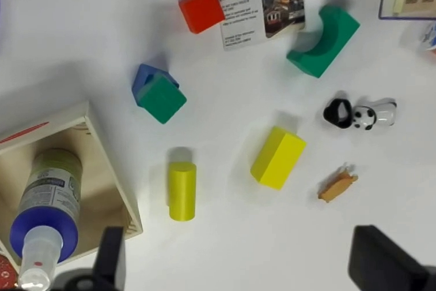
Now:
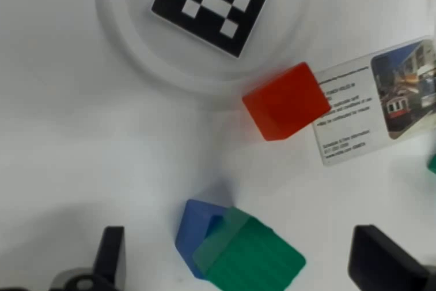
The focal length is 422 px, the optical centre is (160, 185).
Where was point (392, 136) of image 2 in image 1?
[267, 36]
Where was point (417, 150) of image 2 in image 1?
[282, 46]
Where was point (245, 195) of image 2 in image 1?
[175, 63]
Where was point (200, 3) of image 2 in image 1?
out of view
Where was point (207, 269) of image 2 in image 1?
[140, 99]
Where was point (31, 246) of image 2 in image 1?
[48, 82]
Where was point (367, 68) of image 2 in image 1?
out of view
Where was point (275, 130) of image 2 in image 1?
[193, 27]
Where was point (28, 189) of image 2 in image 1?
[47, 48]
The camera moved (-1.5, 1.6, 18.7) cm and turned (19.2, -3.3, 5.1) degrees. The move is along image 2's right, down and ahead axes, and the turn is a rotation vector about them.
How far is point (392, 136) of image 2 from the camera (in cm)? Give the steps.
In image 1: (267, 36)
Lens distortion: small
With the camera's turn undone = (267, 36) rotated by (-19.2, 3.3, -5.1) degrees = (279, 173)
Disparity in x = 279 - 392 = -113 px
Pixels from centre = 279 - 160 = 119 px
Depth = (focal length * move right - pixels from centre * move ahead) / disparity = (422 * (-1.5) - 119 * 18.7) / (-113) = (-633 - 2225.3) / (-113) = -2858.3 / (-113) = 25.3 cm
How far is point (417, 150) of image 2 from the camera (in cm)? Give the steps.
In image 1: (282, 46)
Lens distortion: small
With the camera's turn undone = (282, 46) rotated by (-19.2, 3.3, -5.1) degrees = (295, 180)
Disparity in x = 295 - 417 = -122 px
Pixels from centre = 295 - 160 = 135 px
Depth = (focal length * move right - pixels from centre * move ahead) / disparity = (422 * (-1.5) - 135 * 18.7) / (-122) = (-633 - 2524.5) / (-122) = -3157.5 / (-122) = 25.9 cm
